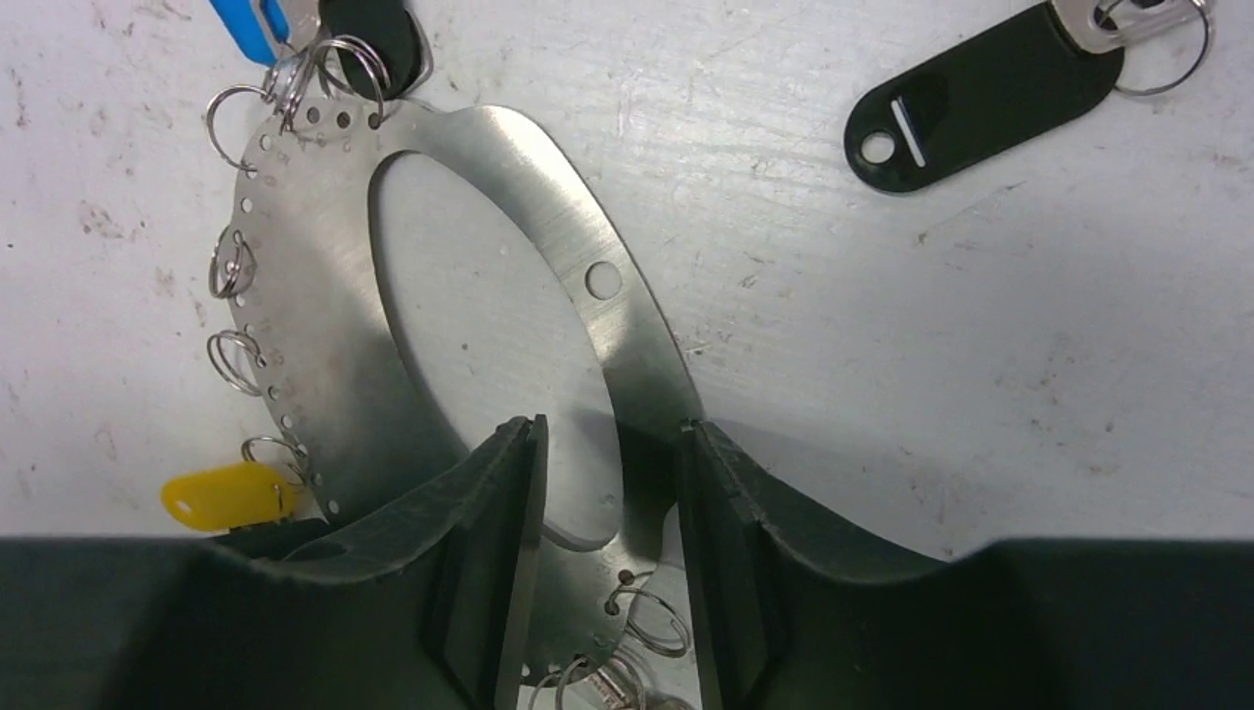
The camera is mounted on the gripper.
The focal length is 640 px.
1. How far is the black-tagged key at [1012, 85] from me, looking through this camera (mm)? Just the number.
117
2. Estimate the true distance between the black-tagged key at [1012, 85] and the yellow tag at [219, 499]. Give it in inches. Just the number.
8.8
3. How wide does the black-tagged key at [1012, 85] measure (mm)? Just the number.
22
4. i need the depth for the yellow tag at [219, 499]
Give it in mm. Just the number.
189
